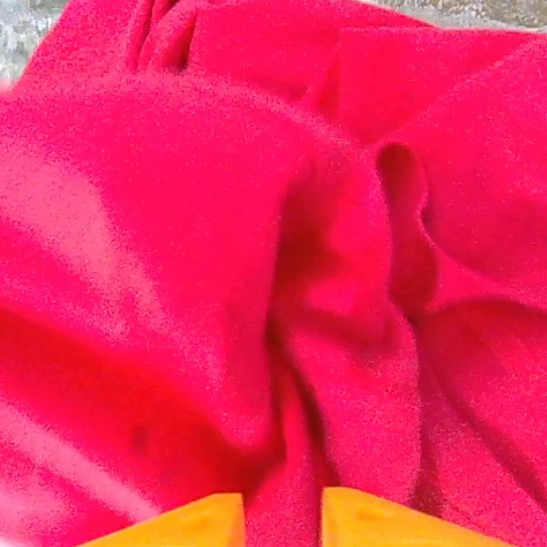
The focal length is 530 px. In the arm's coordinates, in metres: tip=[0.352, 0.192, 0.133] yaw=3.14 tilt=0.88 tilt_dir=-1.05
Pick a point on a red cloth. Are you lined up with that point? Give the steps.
Red cloth: at (166, 346)
Going straight down, the gripper lands at: (413, 496)
Offset right in the image ≈ -0.025 m
Offset up in the image ≈ 0.033 m
Image right, in the arm's axes = (cos(yaw), sin(yaw)) = (cos(3.14), sin(3.14)) = (-1.000, 0.002)
Image up, in the arm's axes = (-sin(yaw), cos(yaw)) = (-0.002, -1.000)
Move = offset right · image right + offset up · image up = -0.025 · (-1.000, 0.002) + 0.033 · (-0.002, -1.000) = (0.025, -0.033) m
New position = tip + move = (0.352, 0.192) + (0.025, -0.033) = (0.377, 0.159) m
Length of the move = √(0.025² + (-0.033)²) = 0.041 m
Lined up (within 0.02 m)? 0.041 ≥ 0.02, so no
